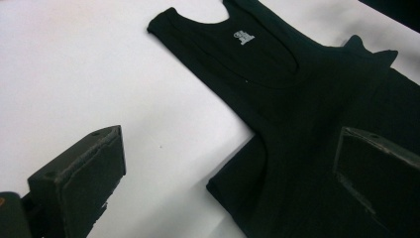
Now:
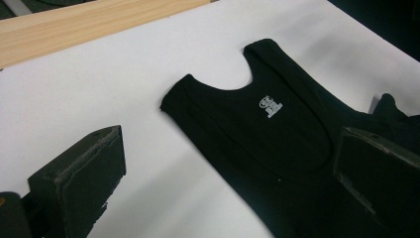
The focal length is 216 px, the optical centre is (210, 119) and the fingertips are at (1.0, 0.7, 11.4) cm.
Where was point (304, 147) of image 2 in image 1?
[272, 65]
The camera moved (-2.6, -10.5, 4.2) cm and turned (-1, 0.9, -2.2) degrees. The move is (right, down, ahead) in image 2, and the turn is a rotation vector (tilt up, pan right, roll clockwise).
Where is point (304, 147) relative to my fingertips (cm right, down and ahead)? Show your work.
Match in image 1: (272, 65)
Lens distortion: small
Corrected for the turn = (272, 65) rotated by (1, -0.9, 2.2) degrees = (271, 64)
Shift in y = 64 - 147 = -83 px
Pixels from centre = 64 - 119 = -55 px
Depth = (focal length × move down - pixels from centre × move ahead) / shift = (216 × (-10.5) - (-55) × 4.2) / (-83) = (-2268 - (-231)) / (-83) = -2037 / (-83) = 24.5 cm
Right of the camera = (x - centre x) × depth / focal length = (304 - 210) × 24.5 / 216 = 10.7 cm
Down from the camera = (y - centre y) × depth / focal length = (147 - 119) × 24.5 / 216 = 3.2 cm
From the fingertips = (right, down, depth) - fingertips = (10.7, 3.2, 24.5) - (1.0, 0.7, 11.4) = (9.7, 2.5, 13.1) cm
Would closing now pinch that exact spot? no
